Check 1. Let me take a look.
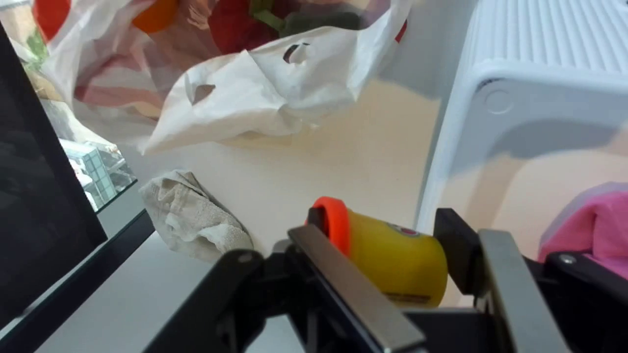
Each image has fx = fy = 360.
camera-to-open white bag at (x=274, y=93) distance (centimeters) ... 25.8
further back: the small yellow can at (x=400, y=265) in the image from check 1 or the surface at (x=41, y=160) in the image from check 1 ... surface at (x=41, y=160) in the image from check 1
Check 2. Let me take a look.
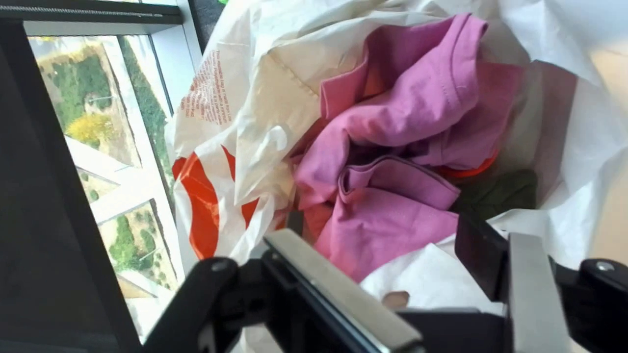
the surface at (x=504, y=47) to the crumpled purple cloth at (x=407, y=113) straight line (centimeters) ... 11.1
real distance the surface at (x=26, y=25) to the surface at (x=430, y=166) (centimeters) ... 103.0
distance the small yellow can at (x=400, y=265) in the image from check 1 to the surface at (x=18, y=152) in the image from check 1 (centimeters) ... 128.8
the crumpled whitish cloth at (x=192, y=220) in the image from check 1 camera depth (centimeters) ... 64.8
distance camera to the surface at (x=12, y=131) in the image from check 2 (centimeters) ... 82.0
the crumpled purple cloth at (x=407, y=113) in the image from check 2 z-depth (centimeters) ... 22.7
